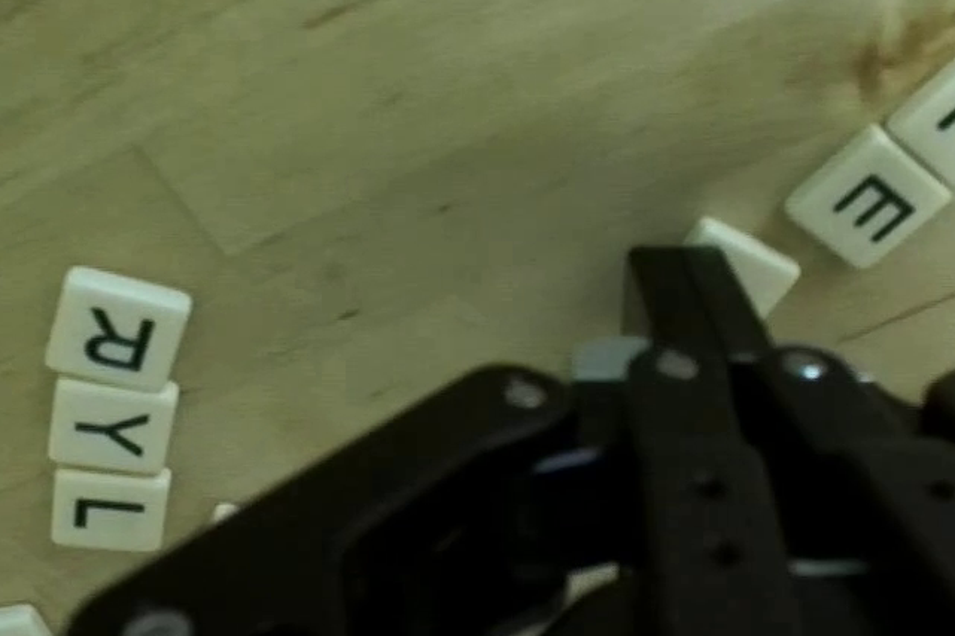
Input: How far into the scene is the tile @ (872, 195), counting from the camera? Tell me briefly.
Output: The z-distance from the camera to the tile @ (872, 195) is 16.7 cm.
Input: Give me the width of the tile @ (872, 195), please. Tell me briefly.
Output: In reality, the tile @ (872, 195) is 1.9 cm wide.
